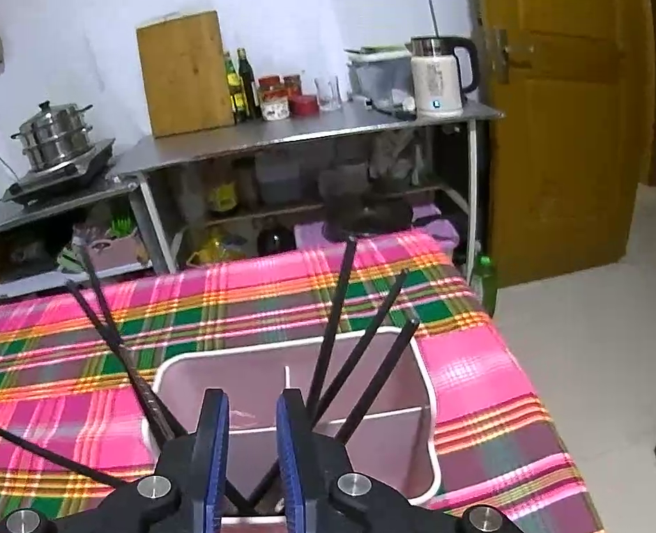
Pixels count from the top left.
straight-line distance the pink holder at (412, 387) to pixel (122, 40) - 1.63m.
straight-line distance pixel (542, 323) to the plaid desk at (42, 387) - 1.54m.
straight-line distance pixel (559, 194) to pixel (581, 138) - 0.24m.
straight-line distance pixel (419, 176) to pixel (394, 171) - 0.11m.
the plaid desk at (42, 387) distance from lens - 0.41m.
